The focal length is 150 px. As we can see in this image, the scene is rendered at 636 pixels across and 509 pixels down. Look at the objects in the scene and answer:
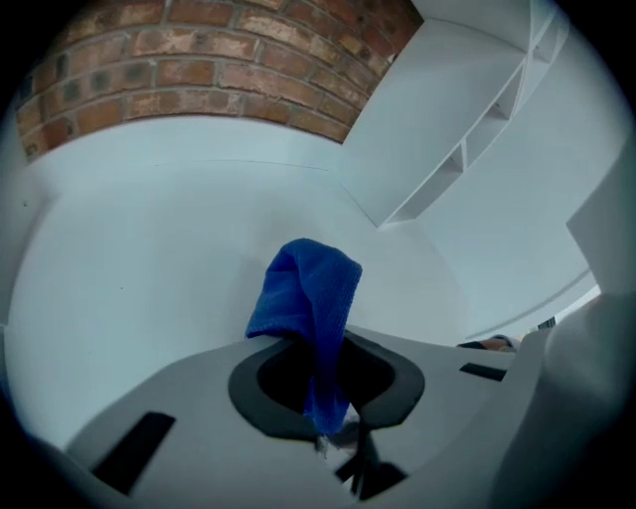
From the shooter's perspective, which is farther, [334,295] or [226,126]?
[226,126]

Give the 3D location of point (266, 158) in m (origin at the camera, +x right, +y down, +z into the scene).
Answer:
(-0.111, -0.206, 0.282)

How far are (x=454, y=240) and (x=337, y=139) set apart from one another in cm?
50.3

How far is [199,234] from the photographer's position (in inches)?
5.69

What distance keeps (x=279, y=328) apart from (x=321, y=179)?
0.347 m

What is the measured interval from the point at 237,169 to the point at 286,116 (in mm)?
197

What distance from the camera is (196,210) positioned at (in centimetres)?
15.8

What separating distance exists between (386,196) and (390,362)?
319mm

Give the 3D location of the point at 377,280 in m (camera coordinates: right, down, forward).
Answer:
(0.095, 0.044, 0.231)

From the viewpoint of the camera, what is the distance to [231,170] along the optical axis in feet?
0.749

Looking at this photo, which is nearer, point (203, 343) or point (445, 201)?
point (203, 343)

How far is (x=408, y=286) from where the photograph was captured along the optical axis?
260 mm

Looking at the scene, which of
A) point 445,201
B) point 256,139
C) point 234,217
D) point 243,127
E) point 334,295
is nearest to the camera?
point 334,295

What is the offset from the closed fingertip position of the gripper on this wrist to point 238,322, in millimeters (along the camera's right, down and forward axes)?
(-79, 8, 8)

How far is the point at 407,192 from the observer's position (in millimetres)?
261

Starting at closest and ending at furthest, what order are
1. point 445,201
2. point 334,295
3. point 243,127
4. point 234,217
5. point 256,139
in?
point 334,295 → point 234,217 → point 243,127 → point 256,139 → point 445,201

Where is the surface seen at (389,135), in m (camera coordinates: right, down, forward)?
(0.148, -0.249, 0.250)

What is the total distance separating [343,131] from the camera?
0.385 meters

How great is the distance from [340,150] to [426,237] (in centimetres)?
39.6

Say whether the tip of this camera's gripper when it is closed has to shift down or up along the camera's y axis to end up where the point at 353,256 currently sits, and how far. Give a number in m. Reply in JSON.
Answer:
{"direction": "up", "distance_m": 0.048}

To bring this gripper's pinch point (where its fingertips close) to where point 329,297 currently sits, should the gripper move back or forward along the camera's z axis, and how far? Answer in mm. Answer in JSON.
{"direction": "back", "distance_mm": 26}

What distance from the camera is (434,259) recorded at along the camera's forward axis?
0.386 metres

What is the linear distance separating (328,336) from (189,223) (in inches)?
7.56

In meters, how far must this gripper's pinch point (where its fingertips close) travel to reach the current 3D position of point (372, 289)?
0.128

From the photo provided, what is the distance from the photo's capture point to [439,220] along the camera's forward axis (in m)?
0.423

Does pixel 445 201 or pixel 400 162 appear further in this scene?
pixel 445 201

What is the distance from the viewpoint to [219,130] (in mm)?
187
